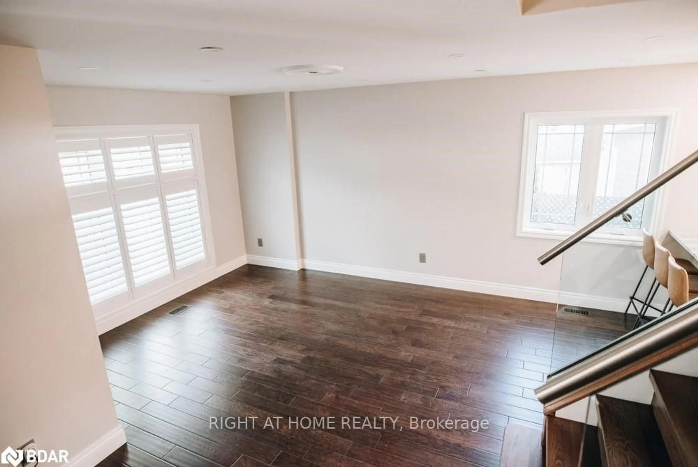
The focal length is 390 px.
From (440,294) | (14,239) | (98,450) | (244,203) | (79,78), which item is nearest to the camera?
(14,239)

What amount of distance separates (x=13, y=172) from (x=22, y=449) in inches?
56.4

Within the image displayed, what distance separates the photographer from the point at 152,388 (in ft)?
10.1

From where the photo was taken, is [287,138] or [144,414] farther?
[287,138]

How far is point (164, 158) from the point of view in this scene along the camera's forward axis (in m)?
4.48

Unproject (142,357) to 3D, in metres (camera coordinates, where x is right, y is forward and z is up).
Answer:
(-1.88, 3.50, -1.13)

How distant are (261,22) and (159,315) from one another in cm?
367

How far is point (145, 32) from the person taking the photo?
172cm

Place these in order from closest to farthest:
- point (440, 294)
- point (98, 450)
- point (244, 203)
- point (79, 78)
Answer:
point (98, 450), point (79, 78), point (440, 294), point (244, 203)

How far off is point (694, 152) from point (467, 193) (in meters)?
2.30

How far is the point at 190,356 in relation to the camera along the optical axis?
3.49 meters

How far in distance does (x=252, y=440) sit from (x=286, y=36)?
7.92 ft

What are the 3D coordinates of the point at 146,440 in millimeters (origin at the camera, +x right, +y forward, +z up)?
(-1342, 2547, -1366)

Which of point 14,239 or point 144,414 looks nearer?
point 14,239

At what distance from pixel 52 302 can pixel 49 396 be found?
1.72ft

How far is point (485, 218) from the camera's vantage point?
4387 millimetres

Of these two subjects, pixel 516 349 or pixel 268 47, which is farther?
pixel 516 349

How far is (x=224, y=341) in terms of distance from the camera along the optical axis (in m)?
3.72

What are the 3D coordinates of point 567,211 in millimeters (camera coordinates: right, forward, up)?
(2339, 4129, 234)

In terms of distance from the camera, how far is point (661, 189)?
11.7 feet

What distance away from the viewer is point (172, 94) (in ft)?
14.6

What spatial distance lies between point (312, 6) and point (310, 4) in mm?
21

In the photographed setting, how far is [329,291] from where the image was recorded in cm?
479
